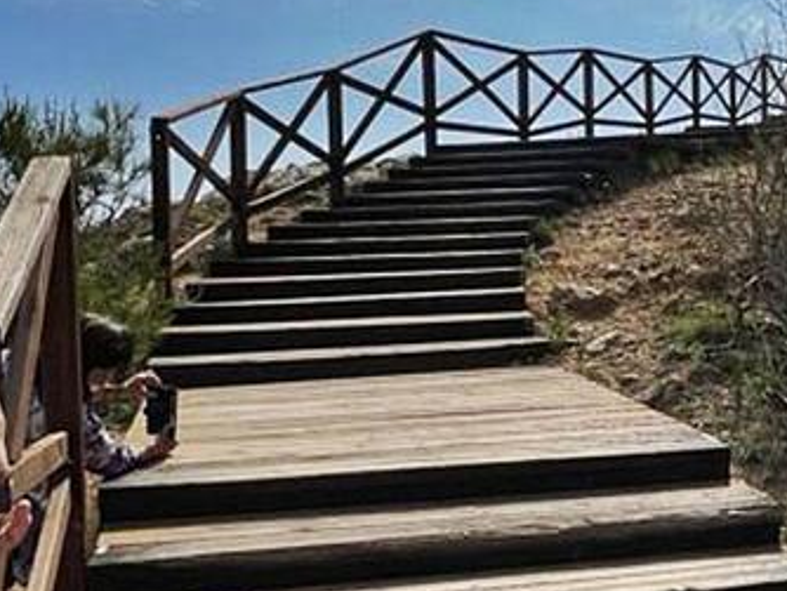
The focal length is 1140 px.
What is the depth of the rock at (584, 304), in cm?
668.0
